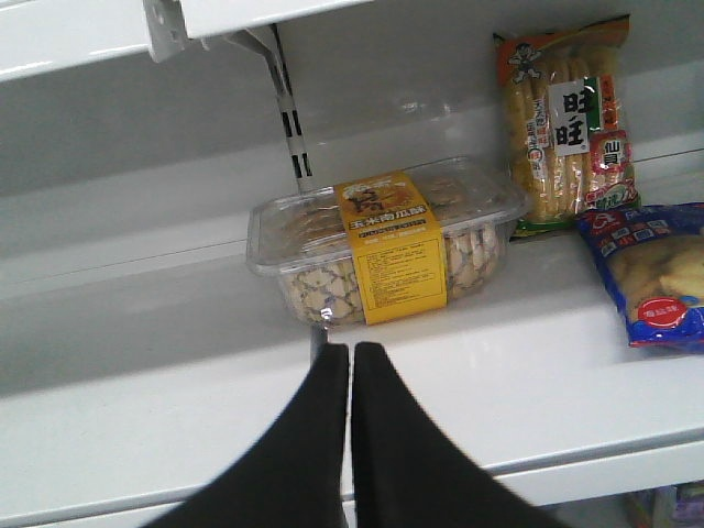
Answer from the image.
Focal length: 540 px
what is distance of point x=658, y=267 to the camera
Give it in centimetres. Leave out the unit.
41.1
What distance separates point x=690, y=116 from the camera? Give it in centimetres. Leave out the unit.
60.3
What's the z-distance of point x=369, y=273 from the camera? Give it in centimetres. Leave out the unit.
43.3
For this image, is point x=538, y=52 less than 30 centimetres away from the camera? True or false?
False.
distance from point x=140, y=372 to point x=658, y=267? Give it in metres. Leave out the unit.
0.432
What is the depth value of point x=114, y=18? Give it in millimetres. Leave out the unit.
219
